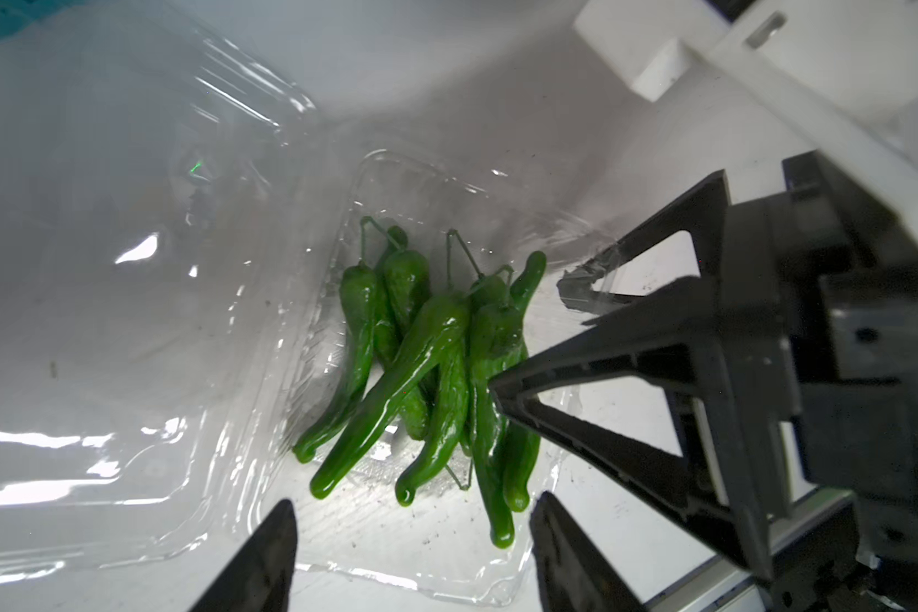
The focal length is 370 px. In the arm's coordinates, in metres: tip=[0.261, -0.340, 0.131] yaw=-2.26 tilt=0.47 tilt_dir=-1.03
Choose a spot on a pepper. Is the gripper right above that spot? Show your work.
Pepper: at (441, 322)
Where the gripper would land: (381, 421)
Error right in the image ≈ 0.025 m
Error up in the image ≈ 0.042 m
Image right, in the arm's axes = (cos(yaw), sin(yaw)) = (cos(-2.26), sin(-2.26)) = (-0.636, -0.772)
Image up, in the arm's axes = (-sin(yaw), cos(yaw)) = (0.772, -0.636)
Move = error right × image right + error up × image up = 0.025 × (-0.636, -0.772) + 0.042 × (0.772, -0.636) = (0.017, -0.046) m
Target = tip + move = (0.261, -0.340) + (0.017, -0.046) = (0.278, -0.386) m
Distance to move = √(0.017² + (-0.046)²) = 0.049 m
Lined up (within 0.02 m)? 0.049 ≥ 0.02, so no
